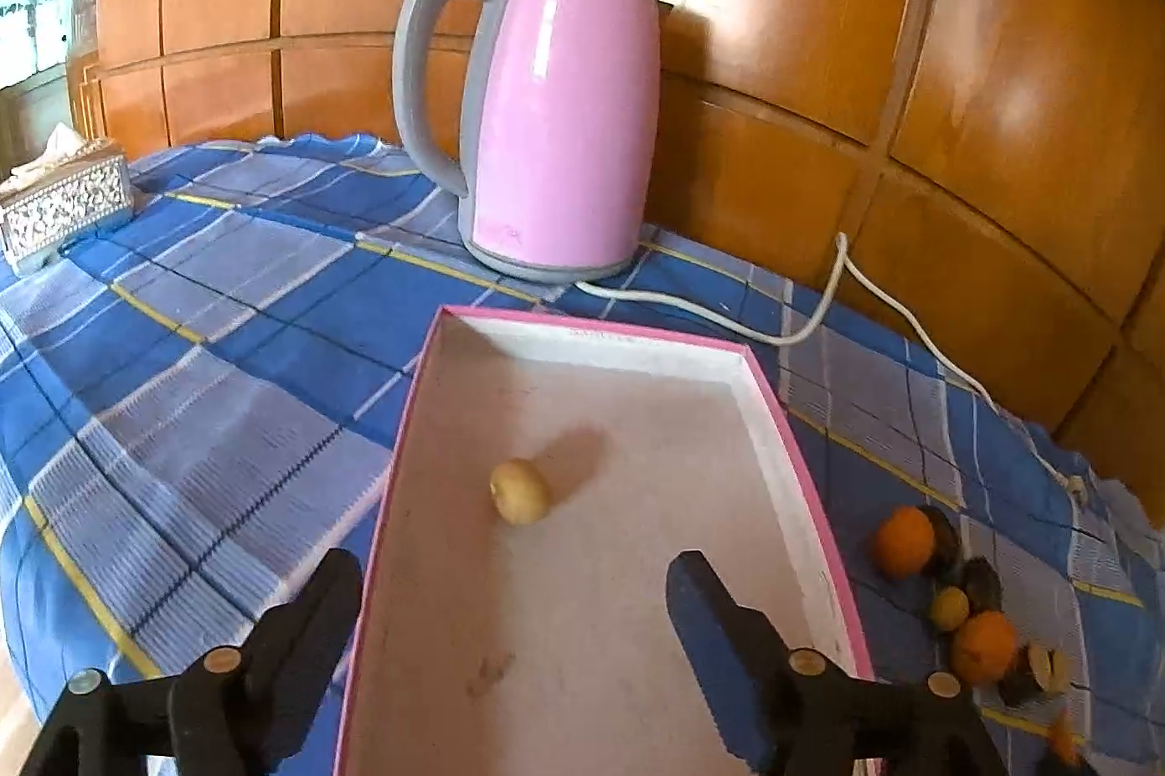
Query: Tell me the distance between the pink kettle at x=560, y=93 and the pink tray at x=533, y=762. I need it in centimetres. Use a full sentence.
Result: The vector from the pink kettle at x=560, y=93 to the pink tray at x=533, y=762 has a length of 34.3 cm.
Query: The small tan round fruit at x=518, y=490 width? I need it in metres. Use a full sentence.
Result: Edge to edge, the small tan round fruit at x=518, y=490 spans 0.023 m.
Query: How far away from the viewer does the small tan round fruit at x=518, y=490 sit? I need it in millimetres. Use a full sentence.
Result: The small tan round fruit at x=518, y=490 has a depth from the camera of 208 mm.
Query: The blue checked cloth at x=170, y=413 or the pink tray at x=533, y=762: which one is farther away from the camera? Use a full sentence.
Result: Of the two, the blue checked cloth at x=170, y=413 and the pink tray at x=533, y=762, the farther is the blue checked cloth.
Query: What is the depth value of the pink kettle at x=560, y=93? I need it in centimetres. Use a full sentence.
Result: From the lens, the pink kettle at x=560, y=93 is about 27.4 cm away.
